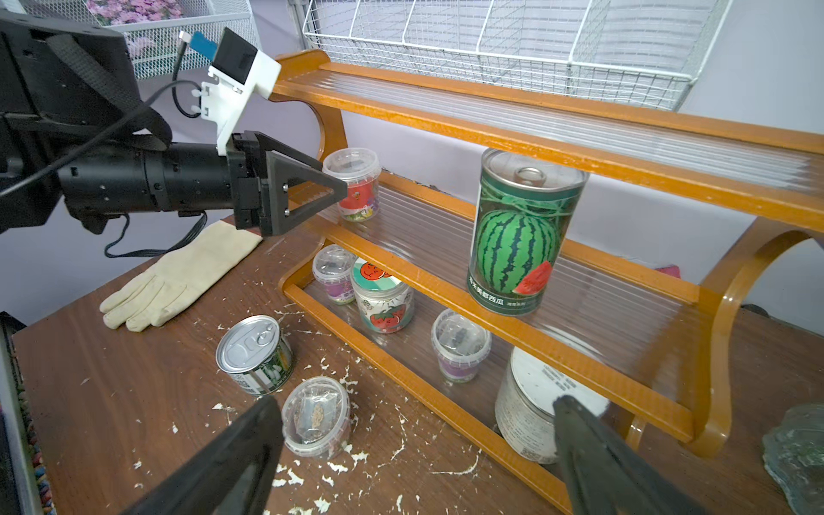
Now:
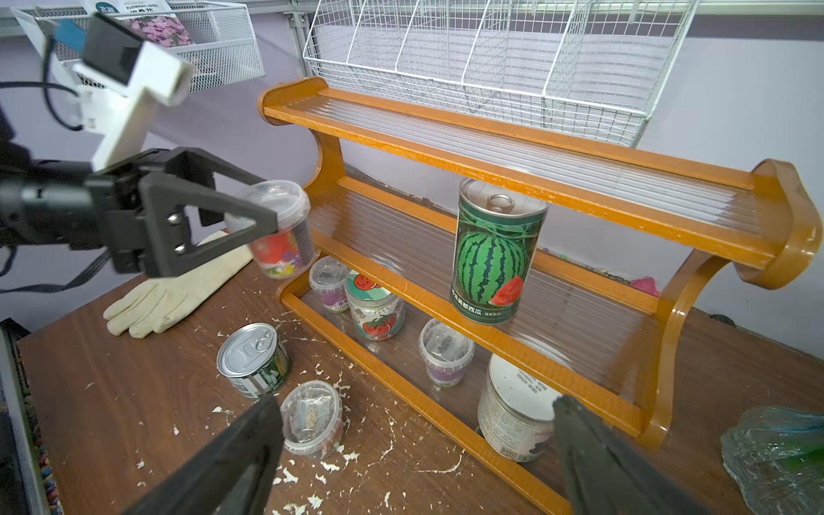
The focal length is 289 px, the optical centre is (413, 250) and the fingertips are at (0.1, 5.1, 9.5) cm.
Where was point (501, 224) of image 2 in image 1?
[533, 200]
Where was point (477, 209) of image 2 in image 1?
[505, 183]
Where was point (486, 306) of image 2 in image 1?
[510, 295]
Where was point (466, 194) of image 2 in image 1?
[490, 167]
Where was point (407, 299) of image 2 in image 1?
[419, 288]
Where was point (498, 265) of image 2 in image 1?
[525, 248]
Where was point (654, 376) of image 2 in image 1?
[705, 372]
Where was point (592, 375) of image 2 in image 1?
[629, 372]
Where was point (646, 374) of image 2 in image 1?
[692, 370]
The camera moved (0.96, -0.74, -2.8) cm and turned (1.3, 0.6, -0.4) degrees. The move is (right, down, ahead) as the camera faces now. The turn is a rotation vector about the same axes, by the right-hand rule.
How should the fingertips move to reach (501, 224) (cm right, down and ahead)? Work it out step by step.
Same point in image 1: (533, 200)
Lens distortion: small
Without the rotation = (533, 200) rotated by (-1.3, -0.6, 0.4) degrees = (529, 208)
Shift in x = 529 − 501 = 28 px
Pixels from centre = 529 − 413 = 116 px
Depth = (focal length × move right − pixels from centre × move ahead) / shift = (289 × 0.96 − 116 × (-2.8)) / 28 = (277.44 − (-324.8)) / 28 = 602.24 / 28 = 21.5 cm
Right of the camera = (x − centre x) × depth / focal length = (501 − 413) × 21.5 / 289 = 6.5 cm
Down from the camera = (y − centre y) × depth / focal length = (224 − 250) × 21.5 / 289 = -1.9 cm
Offset = (right, down, depth) − fingertips = (6.5, -1.9, 21.5) − (0.1, 5.1, 9.5) = (6.4, -7.0, 12.0) cm
Between the fingers? no
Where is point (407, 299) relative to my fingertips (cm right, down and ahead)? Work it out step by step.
Same point in image 1: (419, 288)
Lens distortion: small
Without the rotation = (419, 288) rotated by (-1.3, -0.6, 0.4) degrees = (416, 295)
Shift in x = 416 − 407 = 9 px, too small to triangulate
Depth by eye ≈ 31.8 cm
Right of the camera ≈ -0.8 cm
Down from the camera ≈ 5.0 cm
Offset = (right, down, depth) − fingertips = (-0.8, 5.0, 31.8) − (0.1, 5.1, 9.5) = (-0.9, -0.1, 22.3) cm
Between the fingers? no
